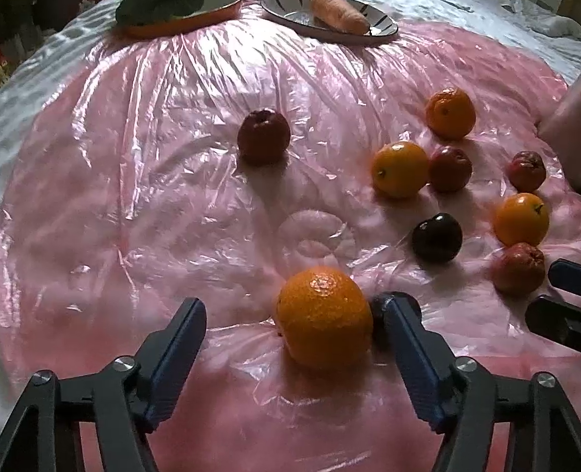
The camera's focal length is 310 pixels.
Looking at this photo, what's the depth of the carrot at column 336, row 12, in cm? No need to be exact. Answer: 29 cm.
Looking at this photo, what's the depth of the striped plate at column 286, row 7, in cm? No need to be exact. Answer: 37 cm.
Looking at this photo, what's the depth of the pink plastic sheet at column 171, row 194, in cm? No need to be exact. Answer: 15 cm.
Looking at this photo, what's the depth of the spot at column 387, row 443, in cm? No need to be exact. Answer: 10 cm.
